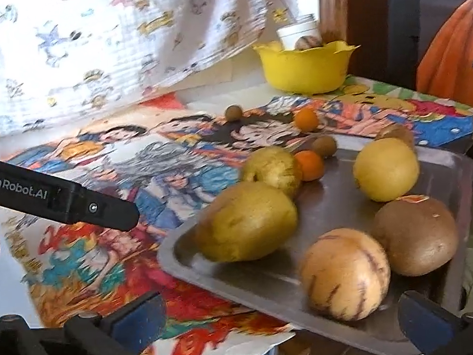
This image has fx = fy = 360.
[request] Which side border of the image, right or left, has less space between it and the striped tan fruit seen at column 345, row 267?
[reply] right
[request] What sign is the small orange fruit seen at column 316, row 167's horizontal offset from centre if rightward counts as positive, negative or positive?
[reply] positive
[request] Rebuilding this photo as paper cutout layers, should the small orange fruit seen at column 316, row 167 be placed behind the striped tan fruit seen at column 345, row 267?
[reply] yes
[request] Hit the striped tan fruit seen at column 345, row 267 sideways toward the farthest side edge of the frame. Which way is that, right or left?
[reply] left
